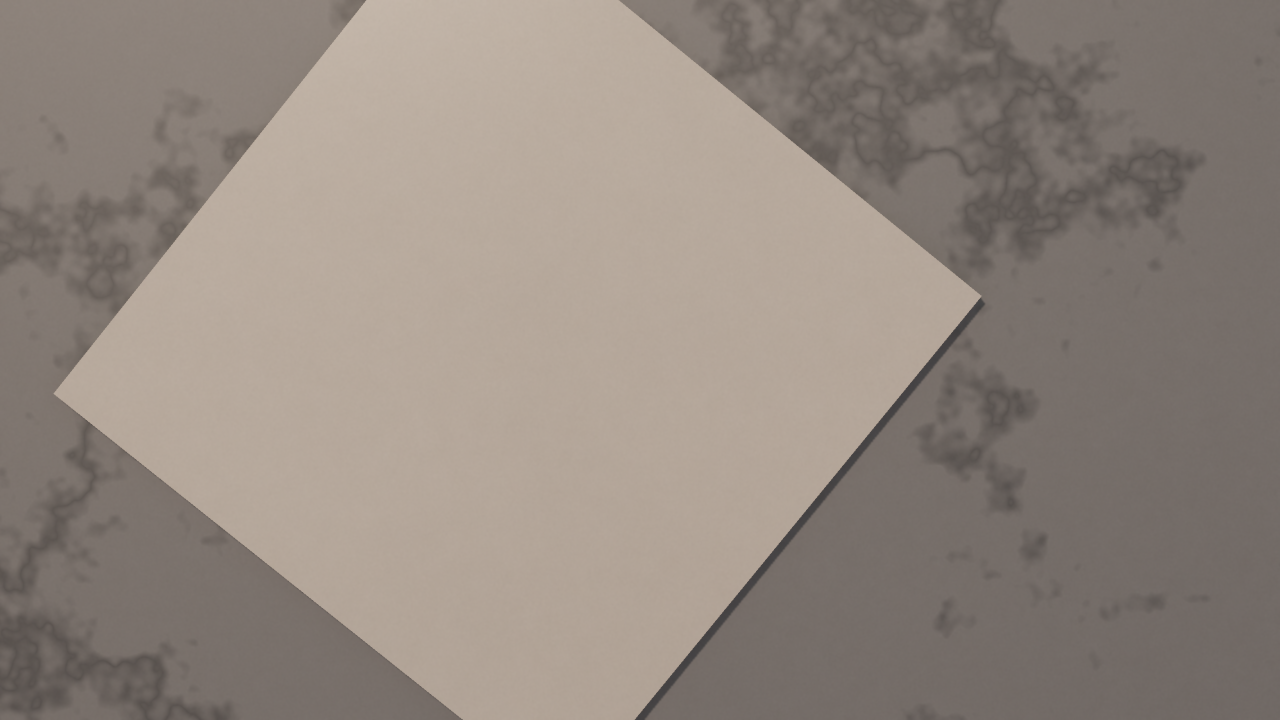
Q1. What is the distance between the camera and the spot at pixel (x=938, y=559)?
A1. 401 mm.

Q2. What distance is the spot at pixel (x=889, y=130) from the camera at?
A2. 396 mm.

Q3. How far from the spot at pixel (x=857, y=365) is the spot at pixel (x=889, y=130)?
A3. 39 mm.

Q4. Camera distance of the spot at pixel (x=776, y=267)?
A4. 394 mm.

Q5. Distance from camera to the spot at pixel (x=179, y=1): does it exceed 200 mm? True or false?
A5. True.

